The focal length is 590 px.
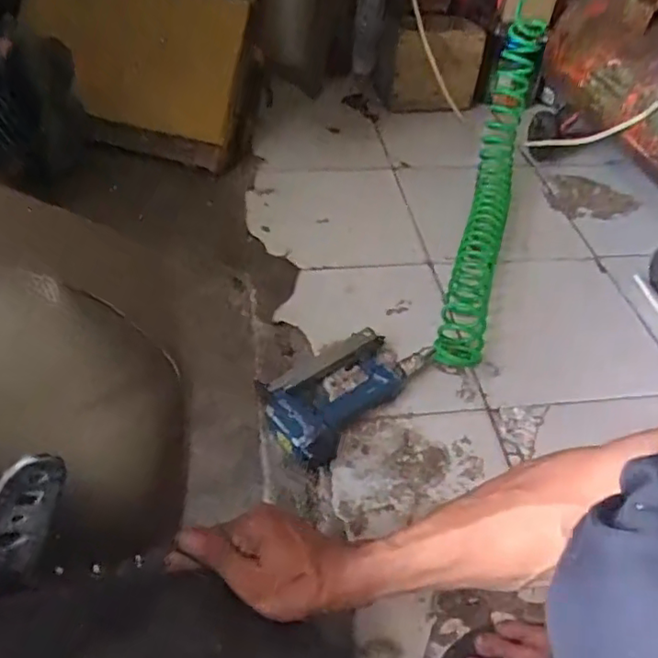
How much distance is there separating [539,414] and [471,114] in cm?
68.5

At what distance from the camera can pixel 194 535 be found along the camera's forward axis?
0.42 metres

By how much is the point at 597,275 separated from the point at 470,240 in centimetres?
22.4

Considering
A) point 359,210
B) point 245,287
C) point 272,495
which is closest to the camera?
point 272,495

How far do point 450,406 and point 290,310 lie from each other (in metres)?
0.27

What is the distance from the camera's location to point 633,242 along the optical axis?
1.05 metres

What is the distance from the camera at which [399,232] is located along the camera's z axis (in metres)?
0.96

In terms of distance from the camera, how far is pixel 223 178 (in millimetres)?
1082

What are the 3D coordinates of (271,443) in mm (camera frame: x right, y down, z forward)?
(-70, 140, 722)

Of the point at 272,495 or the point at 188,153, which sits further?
the point at 188,153

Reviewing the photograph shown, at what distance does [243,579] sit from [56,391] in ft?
0.69

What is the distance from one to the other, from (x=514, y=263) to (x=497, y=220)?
0.287ft

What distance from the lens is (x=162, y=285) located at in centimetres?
83.8

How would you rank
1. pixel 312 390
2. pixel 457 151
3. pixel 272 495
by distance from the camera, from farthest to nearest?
pixel 457 151 > pixel 312 390 > pixel 272 495

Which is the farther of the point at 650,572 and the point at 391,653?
the point at 391,653

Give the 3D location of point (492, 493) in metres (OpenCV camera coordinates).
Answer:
(0.117, 0.117, 0.421)

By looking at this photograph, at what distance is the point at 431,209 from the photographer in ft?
3.84

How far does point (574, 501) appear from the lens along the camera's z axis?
38.7cm

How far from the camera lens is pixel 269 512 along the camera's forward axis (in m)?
0.45

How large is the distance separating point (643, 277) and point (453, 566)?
0.74 metres

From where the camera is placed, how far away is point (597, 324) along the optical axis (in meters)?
0.89

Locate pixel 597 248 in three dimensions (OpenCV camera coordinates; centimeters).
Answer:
(47.9, -14.3, 104.7)

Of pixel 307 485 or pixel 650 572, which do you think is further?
pixel 307 485
